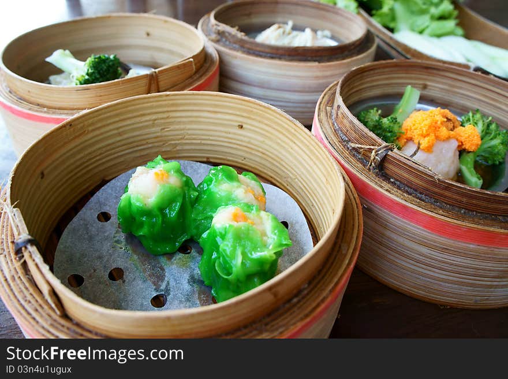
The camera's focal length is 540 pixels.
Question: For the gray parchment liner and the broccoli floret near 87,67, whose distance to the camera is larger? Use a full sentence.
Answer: When the gray parchment liner and the broccoli floret near 87,67 are compared by camera distance, the farther is the broccoli floret.

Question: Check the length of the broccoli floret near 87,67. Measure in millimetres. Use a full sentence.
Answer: From one end to the other, the broccoli floret near 87,67 is roughly 40 millimetres.

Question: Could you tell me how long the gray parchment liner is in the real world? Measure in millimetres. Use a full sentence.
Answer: The estimated length of the gray parchment liner is 109 millimetres.

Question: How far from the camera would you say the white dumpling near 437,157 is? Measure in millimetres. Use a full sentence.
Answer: From where the picture was taken, the white dumpling near 437,157 is about 256 millimetres away.

